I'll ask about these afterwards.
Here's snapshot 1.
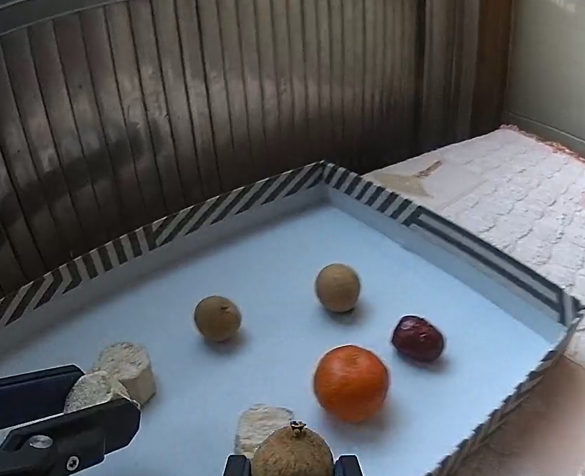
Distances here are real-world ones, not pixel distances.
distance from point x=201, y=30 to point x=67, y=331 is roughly 29.2 cm
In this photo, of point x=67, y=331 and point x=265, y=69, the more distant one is point x=265, y=69.
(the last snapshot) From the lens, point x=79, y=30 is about 29.1 cm away.
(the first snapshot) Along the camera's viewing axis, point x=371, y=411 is 16.9 cm out.
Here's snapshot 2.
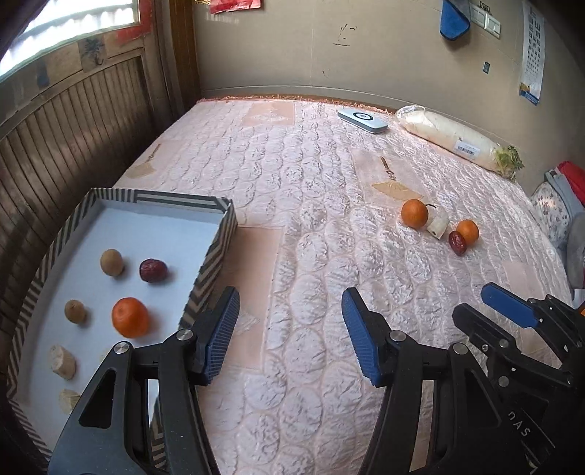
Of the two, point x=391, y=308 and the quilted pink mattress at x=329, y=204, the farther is the quilted pink mattress at x=329, y=204.
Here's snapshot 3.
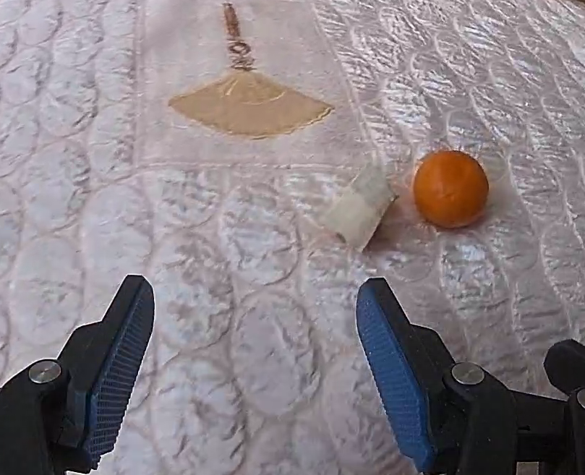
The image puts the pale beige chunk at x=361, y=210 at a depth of 15.4 cm.
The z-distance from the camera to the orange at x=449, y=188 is 16.8 cm.
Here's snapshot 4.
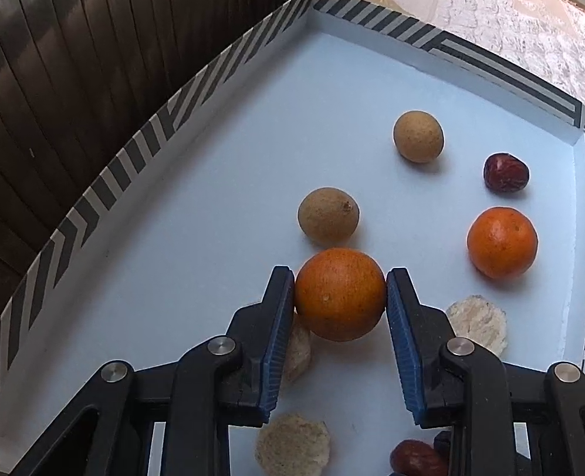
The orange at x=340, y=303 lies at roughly 10.9 cm from the camera.
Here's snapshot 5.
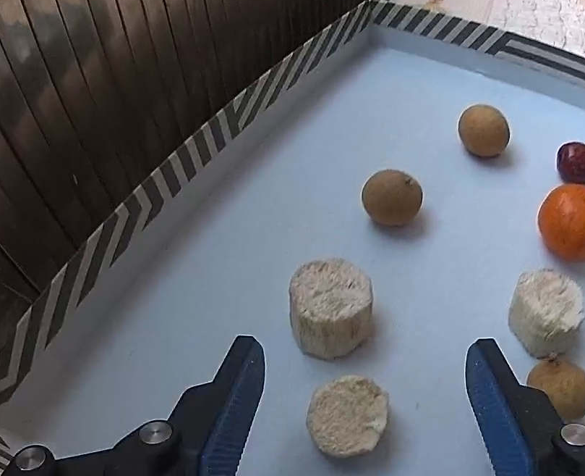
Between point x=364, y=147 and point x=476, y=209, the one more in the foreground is point x=476, y=209.
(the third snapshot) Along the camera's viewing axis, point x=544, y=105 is 23.6 cm out.
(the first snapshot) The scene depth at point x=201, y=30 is 37.0 cm.
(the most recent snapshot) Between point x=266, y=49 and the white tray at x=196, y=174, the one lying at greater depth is point x=266, y=49.
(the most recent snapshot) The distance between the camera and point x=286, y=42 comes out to 46.2 cm.
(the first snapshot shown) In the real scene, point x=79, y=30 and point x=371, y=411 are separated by 34.5 cm, point to point.
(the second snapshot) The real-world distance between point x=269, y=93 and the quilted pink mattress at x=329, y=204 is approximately 59.7 cm.
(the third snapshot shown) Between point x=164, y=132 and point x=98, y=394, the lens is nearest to point x=98, y=394.
